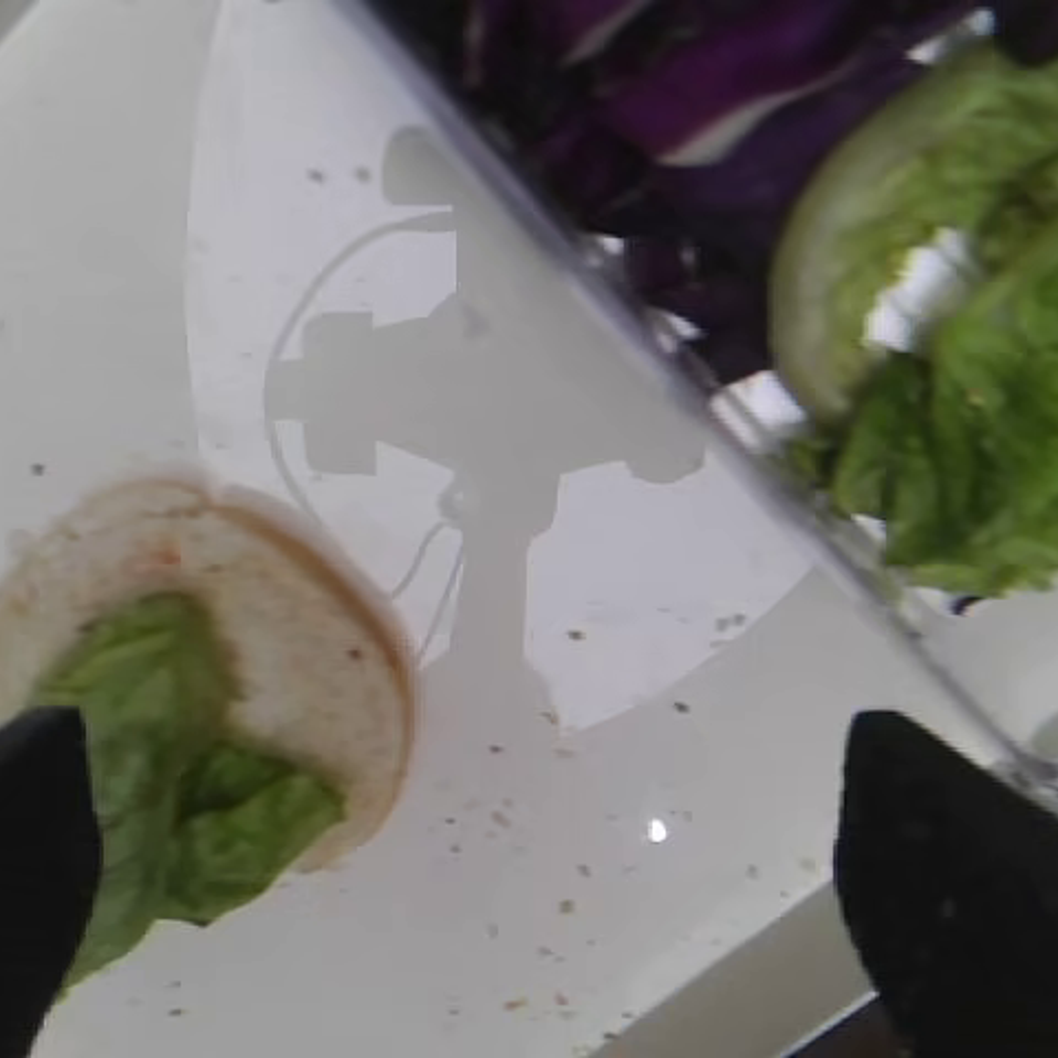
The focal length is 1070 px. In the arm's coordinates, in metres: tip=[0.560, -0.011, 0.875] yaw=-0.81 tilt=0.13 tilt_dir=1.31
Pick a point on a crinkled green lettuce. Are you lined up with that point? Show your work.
Crinkled green lettuce: at (206, 816)
Where the gripper would land: (497, 532)
Offset right in the picture: about -0.055 m
Offset up in the picture: about -0.052 m
Picture right, in the arm's axes = (cos(yaw), sin(yaw)) = (cos(-0.81), sin(-0.81)) = (0.689, -0.724)
Picture up, in the arm's axes = (-sin(yaw), cos(yaw)) = (0.724, 0.689)
Move = offset right * picture right + offset up * picture up = -0.055 * (0.689, -0.724) + (-0.052) * (0.724, 0.689) = (-0.076, 0.004) m
New position = tip + move = (0.560, -0.011) + (-0.076, 0.004) = (0.484, -0.007) m
Distance to move = sqrt((-0.076)^2 + 0.004^2) = 0.076 m
Lined up (within 0.02 m)? 0.076 >= 0.02, so no
